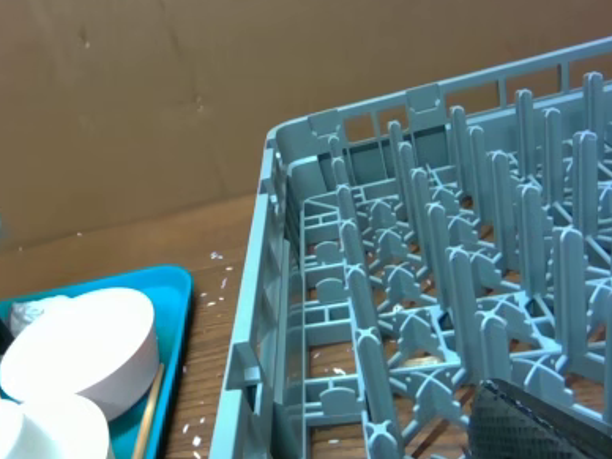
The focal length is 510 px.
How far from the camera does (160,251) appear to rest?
564 millimetres

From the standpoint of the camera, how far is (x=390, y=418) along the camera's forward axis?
26.1 cm

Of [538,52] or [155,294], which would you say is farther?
[538,52]

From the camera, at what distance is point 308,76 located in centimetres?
56.6

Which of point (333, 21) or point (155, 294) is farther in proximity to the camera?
point (333, 21)

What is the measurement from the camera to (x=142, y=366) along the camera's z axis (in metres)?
0.35

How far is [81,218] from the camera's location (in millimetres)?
651

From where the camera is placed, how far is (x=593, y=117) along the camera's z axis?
447 millimetres

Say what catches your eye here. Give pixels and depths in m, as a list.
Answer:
- bowls (79,354): 0.344 m

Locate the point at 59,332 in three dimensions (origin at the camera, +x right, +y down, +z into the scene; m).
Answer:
(-0.190, 0.080, 0.372)

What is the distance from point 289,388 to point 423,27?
40.6 centimetres

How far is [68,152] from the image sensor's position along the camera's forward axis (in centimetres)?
60.2

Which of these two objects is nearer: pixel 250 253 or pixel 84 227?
pixel 250 253

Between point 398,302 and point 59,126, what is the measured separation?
452 millimetres

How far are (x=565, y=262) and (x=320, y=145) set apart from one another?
0.28 m

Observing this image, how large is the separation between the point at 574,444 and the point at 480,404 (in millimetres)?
24

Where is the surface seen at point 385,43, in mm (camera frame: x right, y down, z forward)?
(81, -195, 550)

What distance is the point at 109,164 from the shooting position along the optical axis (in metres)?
0.61
